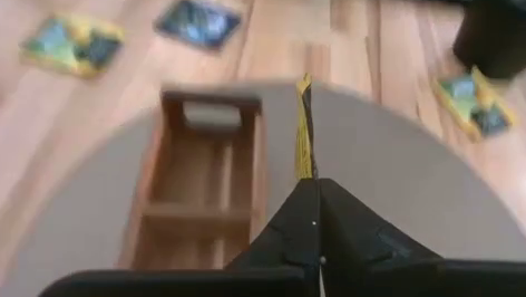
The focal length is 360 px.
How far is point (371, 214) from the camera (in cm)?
8.0
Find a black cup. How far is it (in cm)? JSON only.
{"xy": [512, 29], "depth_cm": 35.3}
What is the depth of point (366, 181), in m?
0.306
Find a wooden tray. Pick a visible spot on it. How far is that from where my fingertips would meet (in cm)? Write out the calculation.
Where the fingertips would meet: at (317, 194), depth ≈ 10.9 cm
Wooden tray: at (197, 219), depth ≈ 22.1 cm
Forward = object depth − fingertip depth = 22.1 − 10.9 = 11.2 cm
Right of the fingertips ≈ -6.2 cm
Down from the fingertips ≈ 3.4 cm
Distance = √(forward² + right² + down²) = √(11.2² + (-6.2)² + 3.4²) = 13.2 cm
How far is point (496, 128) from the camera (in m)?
0.366
